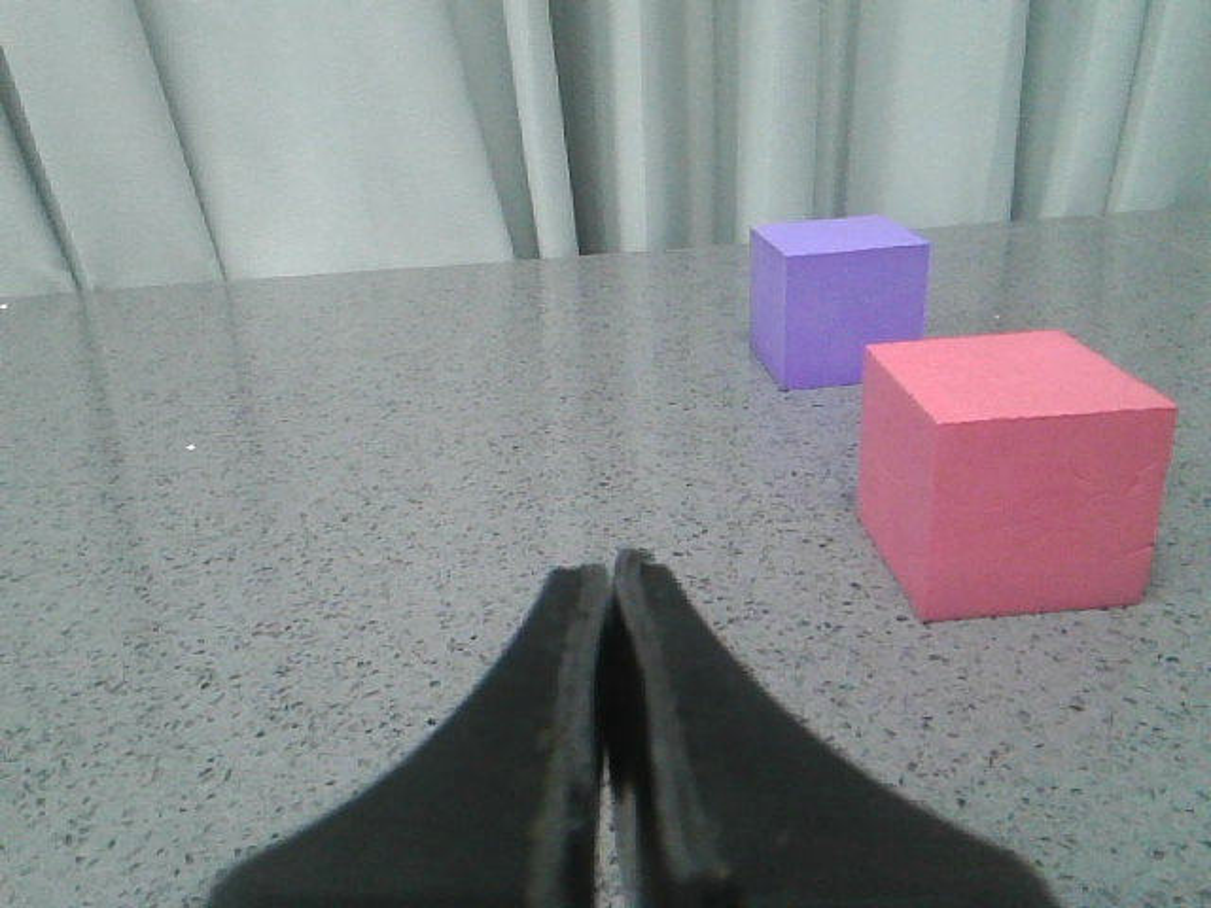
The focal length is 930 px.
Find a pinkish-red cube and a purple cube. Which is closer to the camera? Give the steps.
Pinkish-red cube: pixel (1015, 454), depth: about 23.1 cm
Purple cube: pixel (839, 284), depth: about 38.4 cm
Compare the depths: 23.1 < 38.4
Closer: pinkish-red cube
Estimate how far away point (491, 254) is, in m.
0.64
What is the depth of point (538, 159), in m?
0.61
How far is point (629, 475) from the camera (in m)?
0.34
